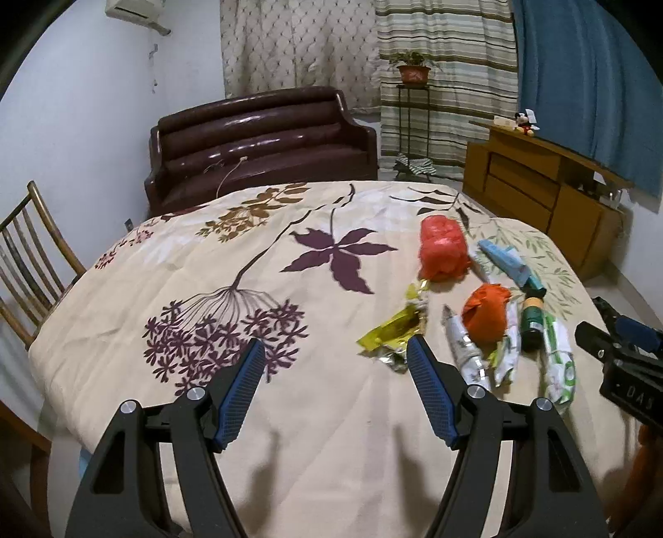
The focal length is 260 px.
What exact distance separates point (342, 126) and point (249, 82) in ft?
3.636

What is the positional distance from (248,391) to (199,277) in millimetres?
217

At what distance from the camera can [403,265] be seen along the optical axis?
26.2cm

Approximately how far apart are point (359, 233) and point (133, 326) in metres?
0.292

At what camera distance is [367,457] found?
0.398 feet

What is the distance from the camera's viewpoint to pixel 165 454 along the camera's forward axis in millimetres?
113

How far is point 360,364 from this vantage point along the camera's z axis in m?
0.176

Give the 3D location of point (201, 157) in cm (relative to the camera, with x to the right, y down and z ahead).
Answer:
(-114.9, -103.5, 178.2)

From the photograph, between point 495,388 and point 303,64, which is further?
point 303,64

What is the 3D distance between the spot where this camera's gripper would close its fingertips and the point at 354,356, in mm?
57

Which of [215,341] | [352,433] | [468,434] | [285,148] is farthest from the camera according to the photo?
[285,148]

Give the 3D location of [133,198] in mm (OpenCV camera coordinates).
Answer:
(-1751, -689, 1606)

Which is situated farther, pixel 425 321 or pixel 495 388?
pixel 425 321

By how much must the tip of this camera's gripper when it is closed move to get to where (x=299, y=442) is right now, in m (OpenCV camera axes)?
(-0.022, 0.066, 0.000)

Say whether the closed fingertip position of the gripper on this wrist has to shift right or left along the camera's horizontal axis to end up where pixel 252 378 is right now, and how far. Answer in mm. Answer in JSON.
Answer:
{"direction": "left", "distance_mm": 34}

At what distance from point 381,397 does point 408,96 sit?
247.1cm

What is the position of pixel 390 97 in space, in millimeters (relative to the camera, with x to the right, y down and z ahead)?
(549, -1805, 2029)

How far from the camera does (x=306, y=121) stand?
82.85 inches

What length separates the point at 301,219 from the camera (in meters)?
0.357

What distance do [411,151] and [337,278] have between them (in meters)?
2.388

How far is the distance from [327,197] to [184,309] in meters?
0.330

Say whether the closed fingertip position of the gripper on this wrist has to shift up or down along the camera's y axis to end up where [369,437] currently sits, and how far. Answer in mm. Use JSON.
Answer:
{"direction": "down", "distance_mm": 62}

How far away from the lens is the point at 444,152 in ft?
6.879

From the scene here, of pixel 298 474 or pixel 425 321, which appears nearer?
pixel 298 474

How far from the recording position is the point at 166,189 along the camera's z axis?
1.554 metres

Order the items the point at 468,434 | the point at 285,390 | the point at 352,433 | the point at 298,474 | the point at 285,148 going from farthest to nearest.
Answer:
the point at 285,148 → the point at 285,390 → the point at 352,433 → the point at 298,474 → the point at 468,434

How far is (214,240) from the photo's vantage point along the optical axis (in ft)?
1.090
